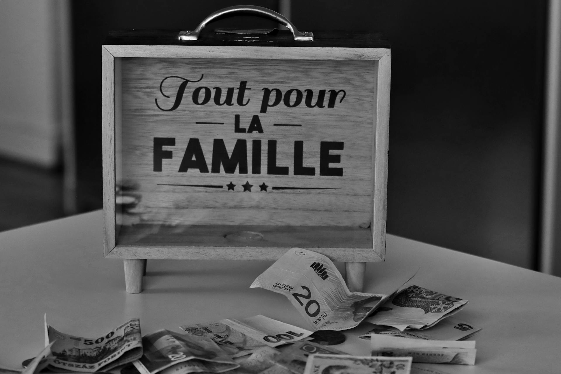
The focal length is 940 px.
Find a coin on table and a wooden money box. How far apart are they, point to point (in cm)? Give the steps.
Coin on table: at (327, 337), depth ≈ 59.4 cm
Wooden money box: at (245, 145), depth ≈ 69.4 cm
Difference in the image plane ≈ 13.8 cm
Depth difference = 69.4 − 59.4 = 10.0 cm
Straight-line distance = √(difference in the image plane² + depth difference²) = √(13.8² + 10.0²) = 17.0 cm
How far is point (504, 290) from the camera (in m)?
0.680
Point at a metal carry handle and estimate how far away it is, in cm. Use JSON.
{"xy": [252, 12], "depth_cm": 66.4}
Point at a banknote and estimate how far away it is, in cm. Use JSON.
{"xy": [318, 290], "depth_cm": 64.1}
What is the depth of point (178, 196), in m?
0.700
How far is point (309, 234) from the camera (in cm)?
69.2
